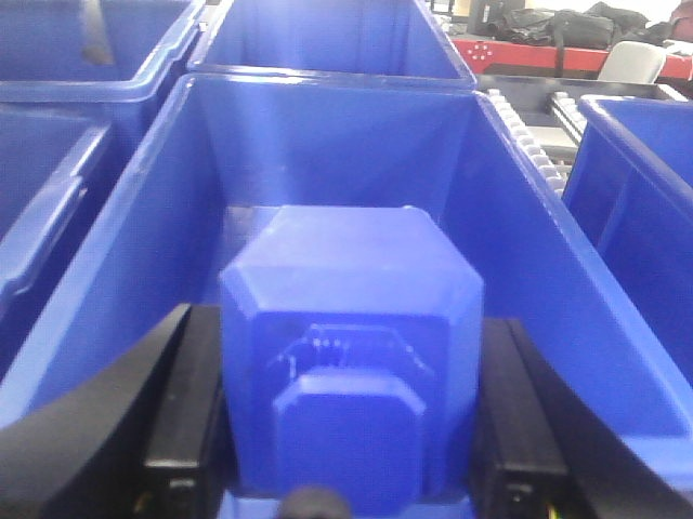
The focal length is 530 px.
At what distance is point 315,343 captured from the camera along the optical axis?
0.079 metres

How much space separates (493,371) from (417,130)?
0.568 m

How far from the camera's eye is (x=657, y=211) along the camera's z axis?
0.491 m

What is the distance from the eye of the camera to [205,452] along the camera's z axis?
7.9 centimetres

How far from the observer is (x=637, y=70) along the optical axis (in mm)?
2013

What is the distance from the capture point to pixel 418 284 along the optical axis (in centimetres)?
8.3

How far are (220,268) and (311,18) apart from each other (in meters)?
0.571

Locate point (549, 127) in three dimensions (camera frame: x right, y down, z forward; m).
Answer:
(0.434, -0.219, 1.083)

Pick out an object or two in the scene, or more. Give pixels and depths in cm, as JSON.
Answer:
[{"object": "blue crate", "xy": [326, 142], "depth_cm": 64.0}]

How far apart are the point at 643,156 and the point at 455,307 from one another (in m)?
0.523

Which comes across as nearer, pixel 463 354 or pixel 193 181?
pixel 463 354

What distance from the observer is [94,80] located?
0.789 meters

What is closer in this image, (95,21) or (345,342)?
(345,342)

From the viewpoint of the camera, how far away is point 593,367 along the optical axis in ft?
1.154

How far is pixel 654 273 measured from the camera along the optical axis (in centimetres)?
49.9

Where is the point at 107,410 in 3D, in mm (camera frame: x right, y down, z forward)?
(-32, 25, 76)

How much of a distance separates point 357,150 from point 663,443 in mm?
454

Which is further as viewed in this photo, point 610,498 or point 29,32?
point 29,32
